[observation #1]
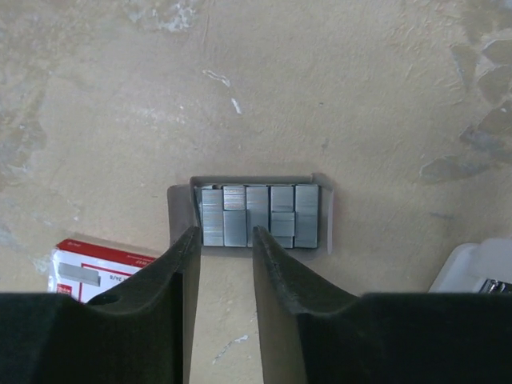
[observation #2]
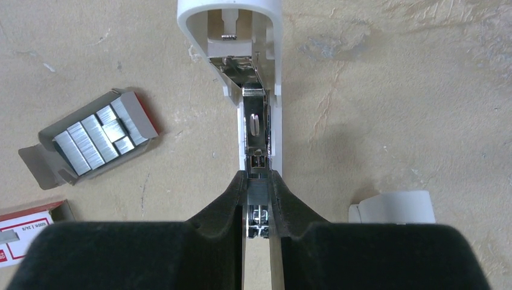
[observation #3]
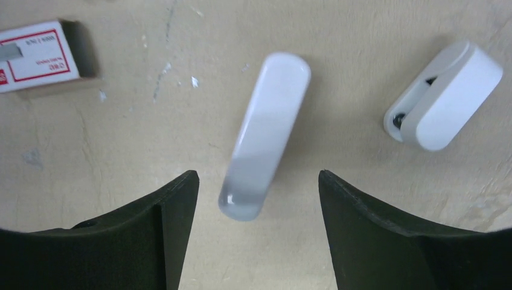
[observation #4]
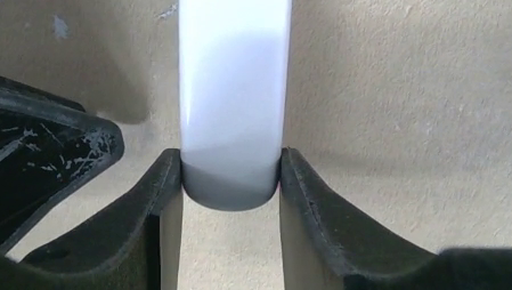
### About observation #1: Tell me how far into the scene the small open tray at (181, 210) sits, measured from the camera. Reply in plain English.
From where the picture was taken, the small open tray at (181, 210) is about 199 millimetres away.

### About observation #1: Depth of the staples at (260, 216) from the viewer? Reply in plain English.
The camera is separated from the staples at (260, 216) by 193 millimetres.

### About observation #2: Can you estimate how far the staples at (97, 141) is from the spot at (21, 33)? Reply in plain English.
The 3D distance between the spot at (21, 33) and the staples at (97, 141) comes to 92 millimetres.

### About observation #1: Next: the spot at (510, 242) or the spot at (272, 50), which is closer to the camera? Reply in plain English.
Of the two, the spot at (510, 242) and the spot at (272, 50), the one nearest the camera is the spot at (510, 242).

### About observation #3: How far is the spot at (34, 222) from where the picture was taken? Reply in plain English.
The spot at (34, 222) has a depth from the camera of 227 millimetres.

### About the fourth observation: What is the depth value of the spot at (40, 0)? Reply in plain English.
The camera's distance to the spot at (40, 0) comes out to 154 millimetres.

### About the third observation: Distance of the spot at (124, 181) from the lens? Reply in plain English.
The spot at (124, 181) sits 209 millimetres from the camera.

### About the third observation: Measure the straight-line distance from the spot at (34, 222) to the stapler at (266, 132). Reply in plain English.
The spot at (34, 222) and the stapler at (266, 132) are 228 millimetres apart.

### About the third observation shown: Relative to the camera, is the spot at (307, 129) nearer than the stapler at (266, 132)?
no

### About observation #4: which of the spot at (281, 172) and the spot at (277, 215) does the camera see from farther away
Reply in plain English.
Ranking the spot at (281, 172) and the spot at (277, 215) by depth, the farther comes out as the spot at (277, 215).

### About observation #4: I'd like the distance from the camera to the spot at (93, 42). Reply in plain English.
The camera sees the spot at (93, 42) at a depth of 160 millimetres.

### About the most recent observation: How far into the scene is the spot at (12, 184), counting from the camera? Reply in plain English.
The camera's distance to the spot at (12, 184) comes out to 127 millimetres.

